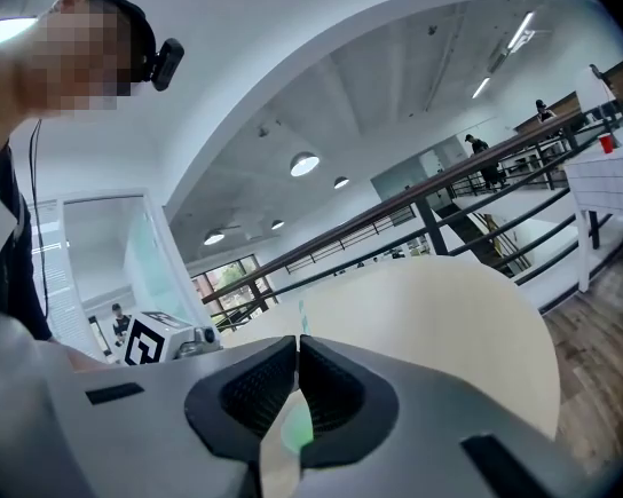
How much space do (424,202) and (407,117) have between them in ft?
21.60

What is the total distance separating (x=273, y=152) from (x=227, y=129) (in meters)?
3.27

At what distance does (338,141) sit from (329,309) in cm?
588.2

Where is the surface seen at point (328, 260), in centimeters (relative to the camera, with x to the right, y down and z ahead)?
(61.4, 42.4, 635.4)

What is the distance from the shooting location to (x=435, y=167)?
5.14 meters

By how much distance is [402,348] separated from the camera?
260 mm

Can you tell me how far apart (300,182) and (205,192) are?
10.289 feet

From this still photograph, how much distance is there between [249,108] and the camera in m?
1.08

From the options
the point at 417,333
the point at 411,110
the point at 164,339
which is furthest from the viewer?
the point at 411,110

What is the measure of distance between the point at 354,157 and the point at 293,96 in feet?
11.54

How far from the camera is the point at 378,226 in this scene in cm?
618.2

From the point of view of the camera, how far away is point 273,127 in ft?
10.71

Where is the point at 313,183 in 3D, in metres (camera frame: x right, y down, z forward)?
(0.076, -2.290, 5.839)

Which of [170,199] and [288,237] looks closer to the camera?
[170,199]

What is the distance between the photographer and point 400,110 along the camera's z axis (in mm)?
4436

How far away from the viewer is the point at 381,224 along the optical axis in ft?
20.10

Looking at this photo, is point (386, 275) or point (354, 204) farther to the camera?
point (354, 204)

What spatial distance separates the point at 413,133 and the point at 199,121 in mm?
6637

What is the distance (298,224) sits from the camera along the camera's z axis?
6.16 meters

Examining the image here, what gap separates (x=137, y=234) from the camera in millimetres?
1317

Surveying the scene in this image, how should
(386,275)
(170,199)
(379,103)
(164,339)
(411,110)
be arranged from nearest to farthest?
(164,339)
(386,275)
(170,199)
(379,103)
(411,110)

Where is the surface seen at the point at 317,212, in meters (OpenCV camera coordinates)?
(0.230, -1.301, 6.057)

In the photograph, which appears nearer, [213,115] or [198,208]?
[213,115]
